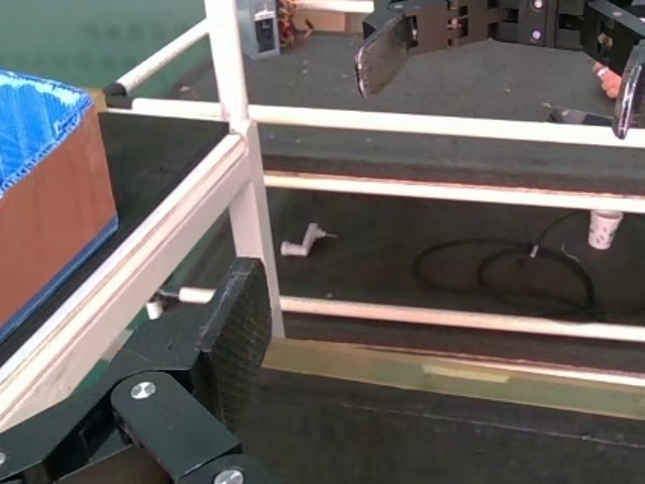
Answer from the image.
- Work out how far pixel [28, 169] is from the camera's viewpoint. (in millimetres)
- 354 mm
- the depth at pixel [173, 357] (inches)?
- 4.8 in
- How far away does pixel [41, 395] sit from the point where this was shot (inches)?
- 16.1 in
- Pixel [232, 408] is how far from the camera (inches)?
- 5.3 in
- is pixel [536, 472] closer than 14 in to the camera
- no
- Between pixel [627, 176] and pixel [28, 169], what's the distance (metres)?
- 0.915 m
